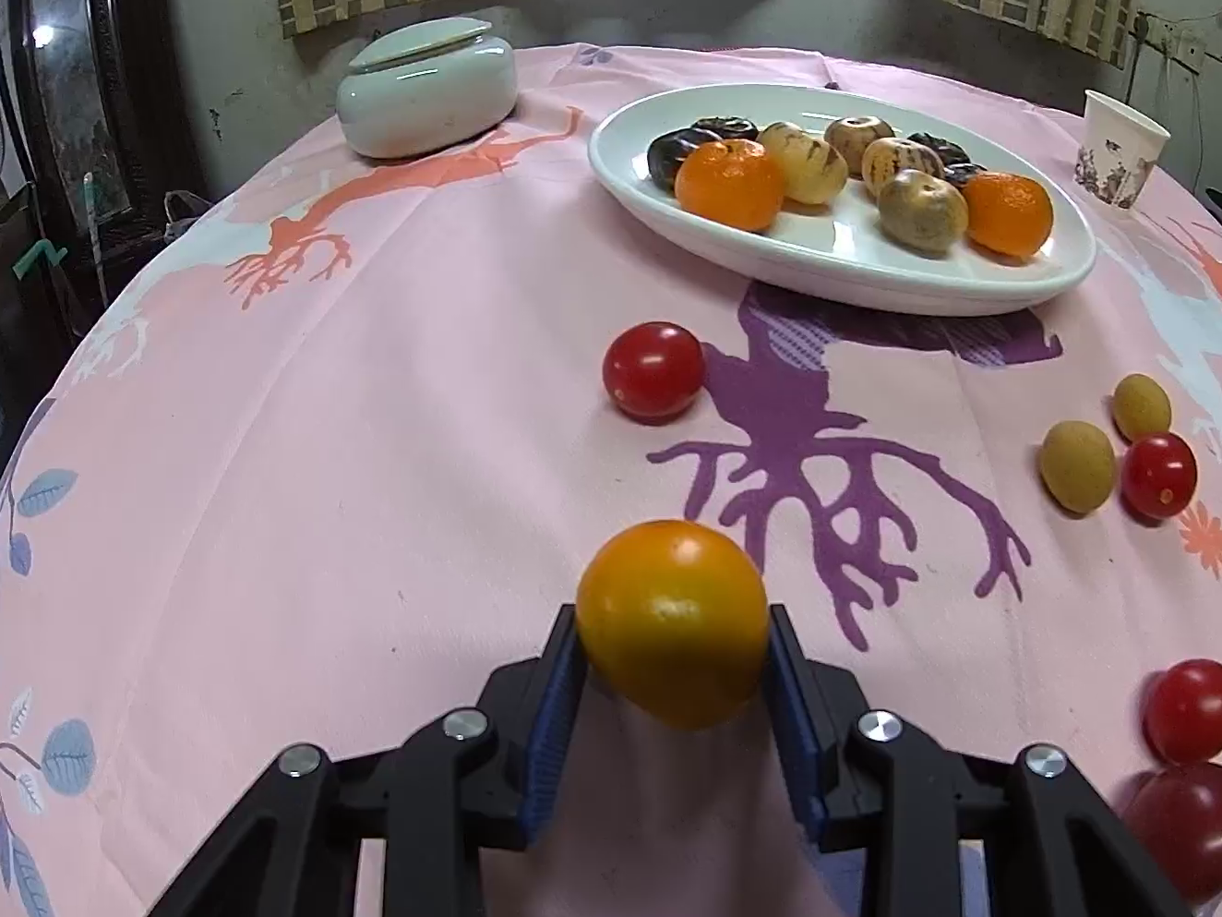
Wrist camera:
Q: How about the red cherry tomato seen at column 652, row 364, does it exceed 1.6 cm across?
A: Yep.
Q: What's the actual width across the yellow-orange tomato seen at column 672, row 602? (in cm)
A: Approximately 3.9 cm.
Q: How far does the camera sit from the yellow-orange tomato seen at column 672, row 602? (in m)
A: Approximately 0.098 m.
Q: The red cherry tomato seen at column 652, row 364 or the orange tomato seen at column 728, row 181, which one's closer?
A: The red cherry tomato.
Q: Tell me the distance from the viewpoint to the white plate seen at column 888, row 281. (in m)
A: Approximately 0.162 m.
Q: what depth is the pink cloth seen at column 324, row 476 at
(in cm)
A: Approximately 15.5 cm.
